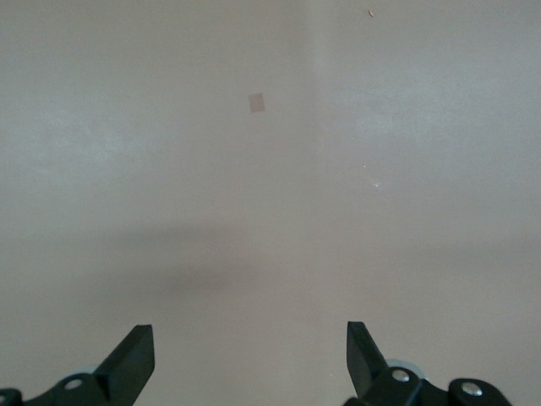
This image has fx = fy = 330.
Give the depth of the surface at (166,96) relative to the camera. 21.5 inches
Give me the depth of the surface at (469,330). 23.3 inches
Guess how far the surface at (517,328) is from the lens. 23.2 inches
How far into the scene is the surface at (207,243), counting from the camera? 22.9 inches
Tell me the distance from the camera to the surface at (505,233). 22.3 inches
What's the range from the camera to the surface at (483,156)? 21.6 inches
camera to the surface at (193,201) distance pls 22.5 inches
Distance between the surface at (483,156) and the surface at (469,330) please 12.3 inches
